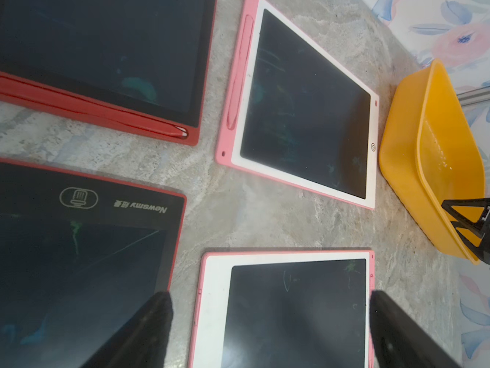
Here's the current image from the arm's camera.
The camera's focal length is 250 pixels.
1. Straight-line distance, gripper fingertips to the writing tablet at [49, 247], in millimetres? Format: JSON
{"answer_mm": 150}
